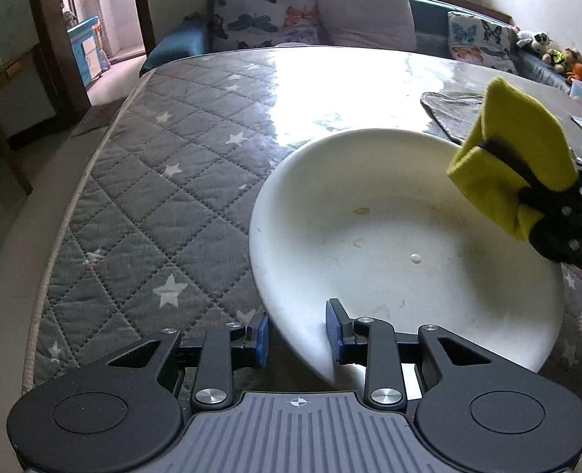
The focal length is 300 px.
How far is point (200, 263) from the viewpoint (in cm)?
21.4

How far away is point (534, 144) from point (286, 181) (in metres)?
0.180

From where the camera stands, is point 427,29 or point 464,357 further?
point 427,29

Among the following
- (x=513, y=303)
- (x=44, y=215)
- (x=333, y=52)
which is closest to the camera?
(x=513, y=303)

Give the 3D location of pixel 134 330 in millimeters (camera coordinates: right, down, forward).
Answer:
(-109, 65, 180)

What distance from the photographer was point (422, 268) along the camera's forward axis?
0.190 metres

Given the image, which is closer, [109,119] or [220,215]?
[220,215]

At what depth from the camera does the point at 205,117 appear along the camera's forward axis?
0.344 m

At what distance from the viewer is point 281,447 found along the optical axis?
0.047 m

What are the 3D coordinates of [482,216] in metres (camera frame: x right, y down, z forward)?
(0.153, -0.016, 0.203)

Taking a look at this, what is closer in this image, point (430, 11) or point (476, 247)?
point (476, 247)

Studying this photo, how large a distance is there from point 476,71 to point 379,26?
3.925 feet

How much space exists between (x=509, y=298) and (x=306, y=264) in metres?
0.142

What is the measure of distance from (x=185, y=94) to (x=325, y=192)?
0.315 meters

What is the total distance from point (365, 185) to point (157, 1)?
195.3cm

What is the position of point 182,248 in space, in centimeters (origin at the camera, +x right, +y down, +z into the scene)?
(-8.5, 0.9, 22.2)

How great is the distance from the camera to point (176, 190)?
26.3 cm

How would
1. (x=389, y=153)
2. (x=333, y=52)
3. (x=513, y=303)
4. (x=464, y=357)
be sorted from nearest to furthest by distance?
(x=464, y=357)
(x=513, y=303)
(x=389, y=153)
(x=333, y=52)

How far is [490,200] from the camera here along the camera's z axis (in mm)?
193

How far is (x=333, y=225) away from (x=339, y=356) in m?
0.116

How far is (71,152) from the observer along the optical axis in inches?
59.10

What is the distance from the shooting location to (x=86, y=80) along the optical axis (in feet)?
6.974

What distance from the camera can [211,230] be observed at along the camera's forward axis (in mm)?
233
